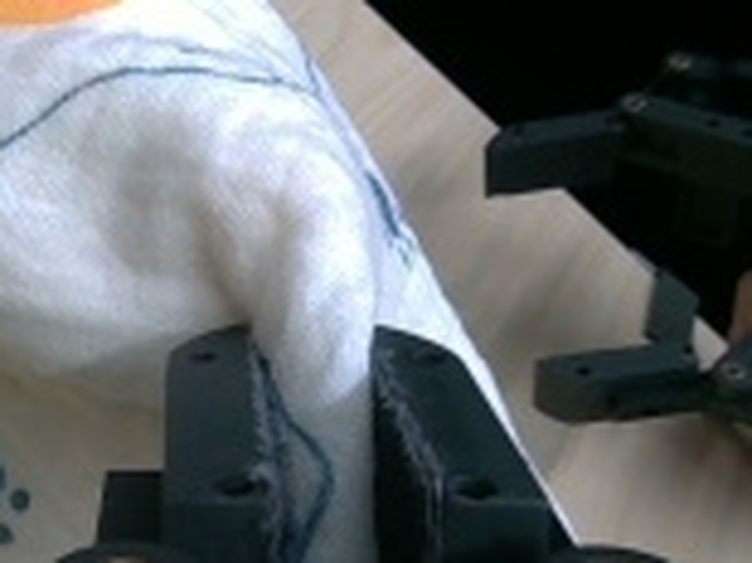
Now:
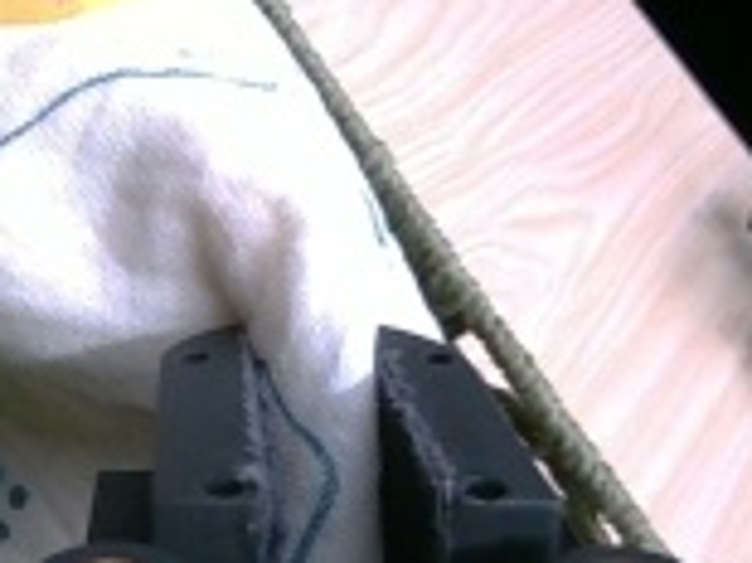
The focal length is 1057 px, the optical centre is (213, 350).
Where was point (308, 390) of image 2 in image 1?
moved
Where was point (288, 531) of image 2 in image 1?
moved
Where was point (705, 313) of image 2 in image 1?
hidden
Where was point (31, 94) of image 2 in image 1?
moved
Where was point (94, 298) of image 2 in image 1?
moved
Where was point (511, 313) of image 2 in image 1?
out of view
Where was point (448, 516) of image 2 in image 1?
on the gripper
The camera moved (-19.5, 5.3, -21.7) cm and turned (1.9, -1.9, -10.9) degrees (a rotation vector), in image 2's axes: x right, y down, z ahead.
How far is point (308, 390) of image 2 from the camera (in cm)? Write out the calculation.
Match in image 1: it moved, so can't triangulate
Depth ≈ 9.8 cm
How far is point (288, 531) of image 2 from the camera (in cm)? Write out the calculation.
Match in image 1: it moved, so can't triangulate
Depth ≈ 9.4 cm
